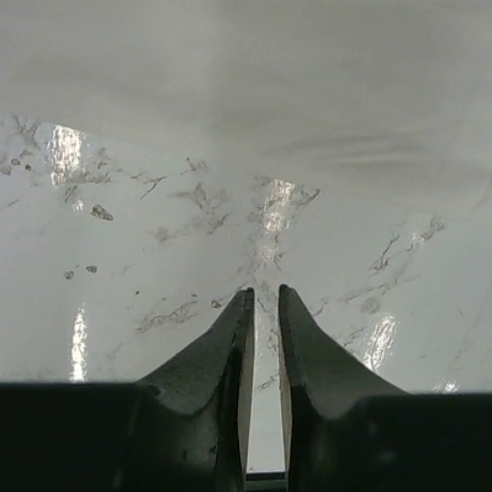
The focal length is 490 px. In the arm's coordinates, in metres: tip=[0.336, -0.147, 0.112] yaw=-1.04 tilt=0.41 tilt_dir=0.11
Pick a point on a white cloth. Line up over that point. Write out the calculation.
White cloth: at (408, 90)
Where the gripper would land: (229, 178)
Error right in the picture ≈ 0.086 m
Error up in the picture ≈ 0.039 m
Picture right, in the arm's axes = (cos(yaw), sin(yaw)) = (cos(-1.04), sin(-1.04)) = (0.506, -0.862)
Picture up, in the arm's axes = (-sin(yaw), cos(yaw)) = (0.862, 0.506)
Move = error right · picture right + error up · picture up = 0.086 · (0.506, -0.862) + 0.039 · (0.862, 0.506) = (0.077, -0.054) m
Goal = tip + move = (0.336, -0.147) + (0.077, -0.054) = (0.413, -0.201) m
Length of the move = √(0.077² + (-0.054)²) = 0.094 m
Already lined up (within 0.02 m)? 0.094 ≥ 0.02, so no
